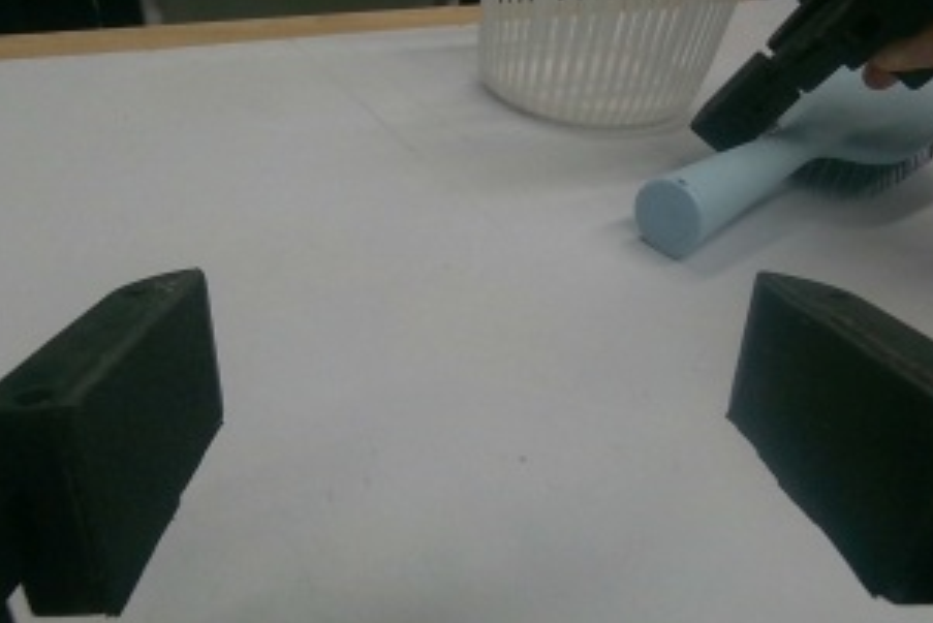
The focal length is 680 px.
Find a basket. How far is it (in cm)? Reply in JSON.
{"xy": [593, 48], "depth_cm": 31.5}
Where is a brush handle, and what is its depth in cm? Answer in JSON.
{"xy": [695, 199], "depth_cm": 24.8}
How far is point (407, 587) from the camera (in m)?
0.150
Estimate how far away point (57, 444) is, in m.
0.069
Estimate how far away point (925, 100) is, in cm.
31.3
